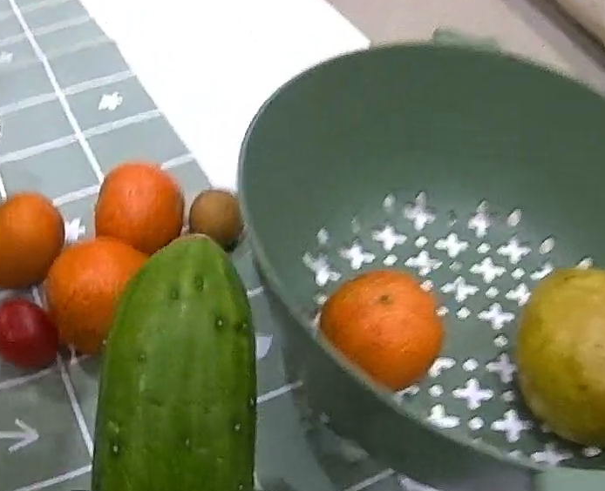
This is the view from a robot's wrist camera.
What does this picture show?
Several pieces of produce sit in and around a green container with cross-shaped holes, on a grey-green and white patterned surface.
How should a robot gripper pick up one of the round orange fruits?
Close gently around its sides so that the skin isn't bruised or squashed.
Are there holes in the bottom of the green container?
Yes, there are.
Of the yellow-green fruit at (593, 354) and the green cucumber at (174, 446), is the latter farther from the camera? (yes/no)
no
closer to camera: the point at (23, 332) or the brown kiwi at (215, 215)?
the point at (23, 332)
